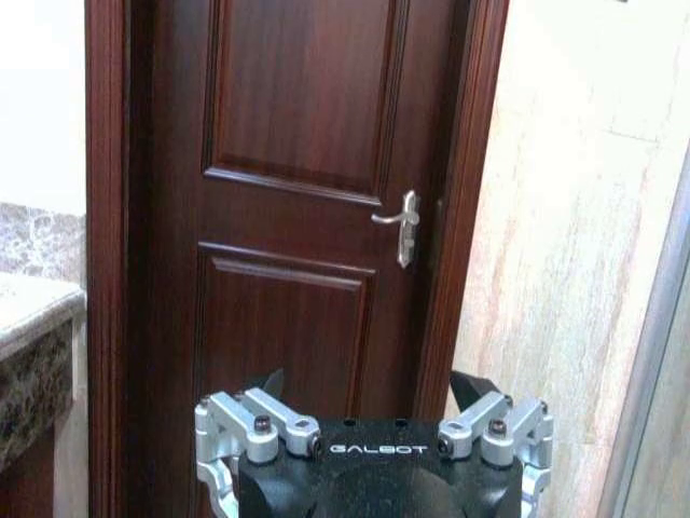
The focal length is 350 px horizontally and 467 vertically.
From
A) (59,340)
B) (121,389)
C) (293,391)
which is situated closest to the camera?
(59,340)

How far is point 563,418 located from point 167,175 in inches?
44.93

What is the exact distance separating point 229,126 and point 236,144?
1.37 inches

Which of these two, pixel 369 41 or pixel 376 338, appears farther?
pixel 376 338

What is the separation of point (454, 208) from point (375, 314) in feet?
1.00

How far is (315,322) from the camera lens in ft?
3.17

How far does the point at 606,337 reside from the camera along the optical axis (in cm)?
93.5

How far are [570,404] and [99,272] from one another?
1.21 meters

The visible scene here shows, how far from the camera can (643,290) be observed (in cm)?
92.3

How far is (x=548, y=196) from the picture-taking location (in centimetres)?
87.1

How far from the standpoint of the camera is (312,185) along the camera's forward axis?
904mm

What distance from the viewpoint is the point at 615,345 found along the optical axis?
0.94m

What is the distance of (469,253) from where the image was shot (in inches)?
32.81

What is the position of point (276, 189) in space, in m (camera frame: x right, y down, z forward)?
(-0.187, -0.142, 0.897)

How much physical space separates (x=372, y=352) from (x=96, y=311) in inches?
26.88

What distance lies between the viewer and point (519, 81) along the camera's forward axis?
32.62 inches

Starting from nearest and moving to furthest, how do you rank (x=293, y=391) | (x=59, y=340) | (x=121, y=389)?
1. (x=59, y=340)
2. (x=121, y=389)
3. (x=293, y=391)

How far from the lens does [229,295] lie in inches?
36.85

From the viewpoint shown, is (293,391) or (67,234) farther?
(293,391)

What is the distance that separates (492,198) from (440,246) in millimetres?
157

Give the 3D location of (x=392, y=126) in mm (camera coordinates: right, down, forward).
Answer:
(108, -260, 894)

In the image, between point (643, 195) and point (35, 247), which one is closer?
point (35, 247)

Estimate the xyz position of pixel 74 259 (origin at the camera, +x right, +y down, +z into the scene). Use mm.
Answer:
(-624, -7, 798)
